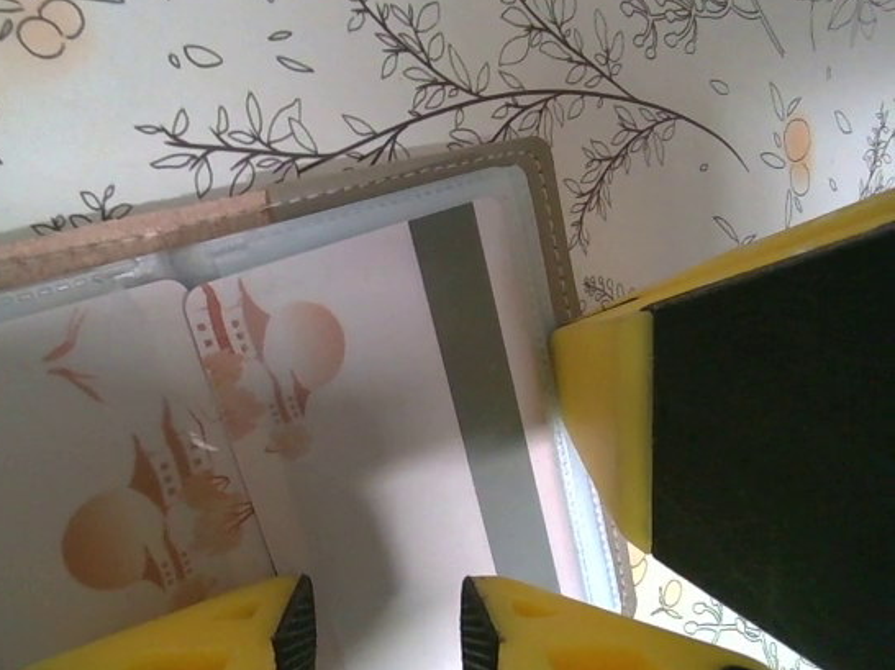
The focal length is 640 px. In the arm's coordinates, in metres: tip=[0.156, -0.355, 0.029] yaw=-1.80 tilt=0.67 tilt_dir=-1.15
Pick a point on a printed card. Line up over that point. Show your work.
Printed card: at (172, 500)
Where the gripper would land: (354, 582)
Error right in the image ≈ -0.028 m
Error up in the image ≈ 0.018 m
Image right, in the arm's axes = (cos(yaw), sin(yaw)) = (cos(-1.80), sin(-1.80)) = (-0.227, -0.974)
Image up, in the arm's axes = (-sin(yaw), cos(yaw)) = (0.974, -0.227)
Move = error right × image right + error up × image up = -0.028 × (-0.227, -0.974) + 0.018 × (0.974, -0.227) = (0.024, 0.023) m
Target = tip + move = (0.156, -0.355) + (0.024, 0.023) = (0.180, -0.332) m
Distance to move = √(0.024² + 0.023²) = 0.033 m
Lined up already (within 0.02 m)? 0.033 ≥ 0.02, so no
